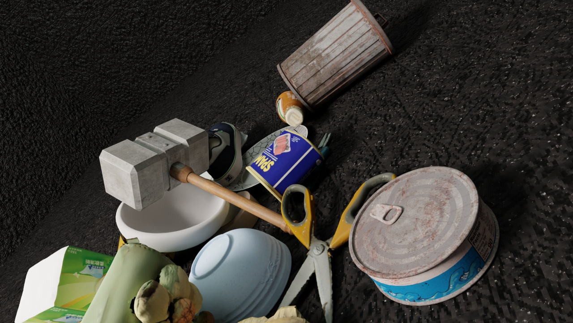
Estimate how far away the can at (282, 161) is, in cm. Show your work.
Edge pixels: (271, 193), (328, 136)
Actual span ≈ 12.6 cm
Span in pixels = √((328 − 271)² + (193 − 136)²) = 81 px
Focal length ≈ 410 px
Depth = focal length × actual span ÷ span in pixels = 410 × 12.6 ÷ 81 = 63.8 cm
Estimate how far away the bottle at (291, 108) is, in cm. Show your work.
Edge pixels: (289, 90), (289, 125)
Actual span ≈ 7.0 cm
Span in pixels = 125 − 90 = 35 px
Depth = focal length × actual span ÷ span in pixels = 410 × 7.0 ÷ 35 = 82.0 cm
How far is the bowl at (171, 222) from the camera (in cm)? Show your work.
Edge pixels: (123, 236), (229, 203)
Actual span ≈ 18.0 cm
Span in pixels = √((229 − 123)² + (236 − 203)²) = 111 px
Depth = focal length × actual span ÷ span in pixels = 410 × 18.0 ÷ 111 = 66.5 cm
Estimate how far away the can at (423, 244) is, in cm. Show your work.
Edge pixels: (349, 236), (499, 236)
Actual span ≈ 14.2 cm
Span in pixels = 499 − 349 = 150 px
Depth = focal length × actual span ÷ span in pixels = 410 × 14.2 ÷ 150 = 38.8 cm
